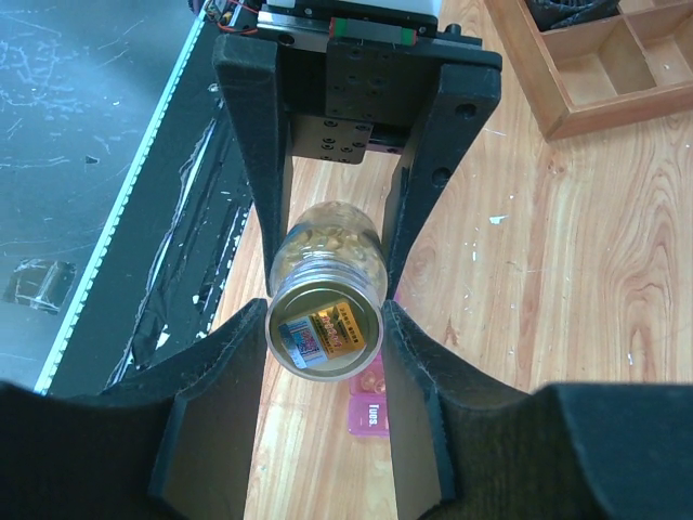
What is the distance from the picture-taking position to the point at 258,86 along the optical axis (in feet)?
0.468

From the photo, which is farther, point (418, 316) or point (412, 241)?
point (418, 316)

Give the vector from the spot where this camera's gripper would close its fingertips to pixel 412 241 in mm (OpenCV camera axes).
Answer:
(38, -27, 42)

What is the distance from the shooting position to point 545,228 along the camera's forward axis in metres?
0.385

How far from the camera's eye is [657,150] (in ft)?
1.329

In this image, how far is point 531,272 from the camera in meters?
0.373

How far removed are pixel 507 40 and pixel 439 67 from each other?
0.361 meters

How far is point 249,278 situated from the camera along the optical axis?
37.7cm

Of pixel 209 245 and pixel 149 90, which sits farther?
pixel 149 90

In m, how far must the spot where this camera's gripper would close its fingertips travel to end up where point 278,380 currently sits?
0.223

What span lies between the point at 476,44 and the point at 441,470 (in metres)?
0.140

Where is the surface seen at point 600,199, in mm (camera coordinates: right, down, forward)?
(241, -54, 391)

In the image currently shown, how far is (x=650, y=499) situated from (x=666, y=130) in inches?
19.88

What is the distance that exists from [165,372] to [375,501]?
0.969 feet

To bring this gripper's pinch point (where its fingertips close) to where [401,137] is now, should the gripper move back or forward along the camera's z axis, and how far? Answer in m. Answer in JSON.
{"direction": "forward", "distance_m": 0.060}

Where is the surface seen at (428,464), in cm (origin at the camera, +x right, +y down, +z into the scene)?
(1.4, 3.4, 6.9)

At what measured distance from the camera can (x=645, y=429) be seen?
0.032 meters

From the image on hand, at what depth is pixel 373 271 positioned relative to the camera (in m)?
0.170

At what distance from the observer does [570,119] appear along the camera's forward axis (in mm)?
376

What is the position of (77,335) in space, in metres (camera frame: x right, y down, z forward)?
(-0.231, 0.068, 0.363)

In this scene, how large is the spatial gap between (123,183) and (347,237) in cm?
31.8

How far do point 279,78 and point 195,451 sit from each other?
12.3cm

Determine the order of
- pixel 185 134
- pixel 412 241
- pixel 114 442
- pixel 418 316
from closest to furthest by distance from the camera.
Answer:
pixel 114 442
pixel 412 241
pixel 418 316
pixel 185 134

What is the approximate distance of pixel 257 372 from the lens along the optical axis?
12.7 centimetres

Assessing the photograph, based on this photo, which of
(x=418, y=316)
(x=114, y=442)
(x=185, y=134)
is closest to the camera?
(x=114, y=442)

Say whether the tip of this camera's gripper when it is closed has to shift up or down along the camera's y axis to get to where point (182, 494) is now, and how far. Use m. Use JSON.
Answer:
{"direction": "down", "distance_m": 0.021}

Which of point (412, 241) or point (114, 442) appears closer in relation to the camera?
point (114, 442)
